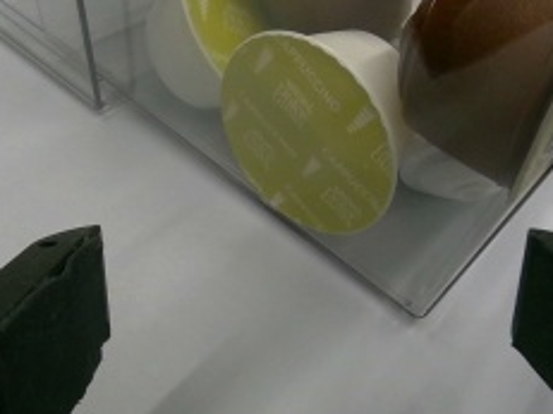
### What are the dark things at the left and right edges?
The gripper's fingers

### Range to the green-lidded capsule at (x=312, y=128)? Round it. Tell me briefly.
The depth is 12 centimetres.

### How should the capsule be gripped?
Gently, by its sides, without piercing the lid

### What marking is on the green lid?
Repeated pale lettering and cup-like shapes

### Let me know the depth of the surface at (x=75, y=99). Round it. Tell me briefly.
It's roughly 18 centimetres from the lens.

